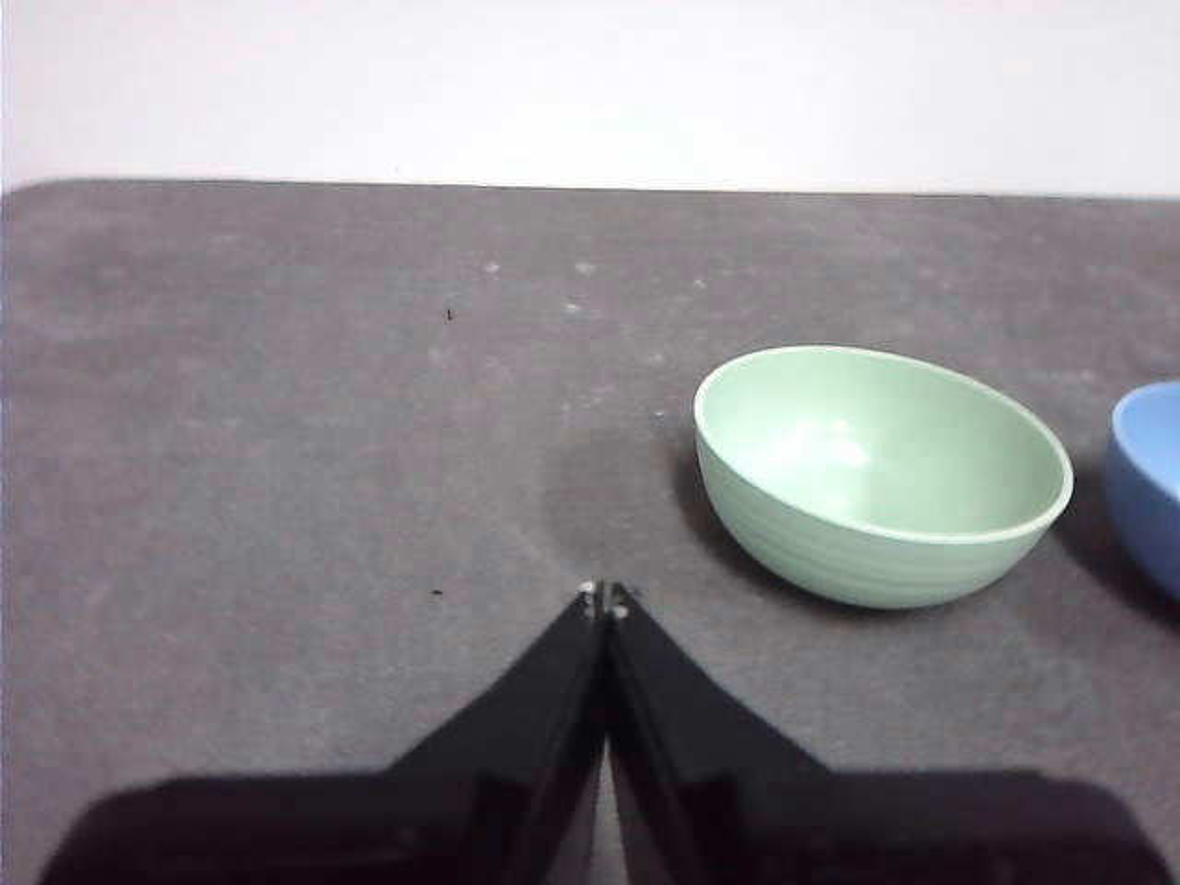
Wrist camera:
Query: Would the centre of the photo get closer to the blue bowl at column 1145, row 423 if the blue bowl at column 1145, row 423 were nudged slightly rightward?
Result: no
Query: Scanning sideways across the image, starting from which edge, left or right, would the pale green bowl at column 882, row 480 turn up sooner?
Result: right
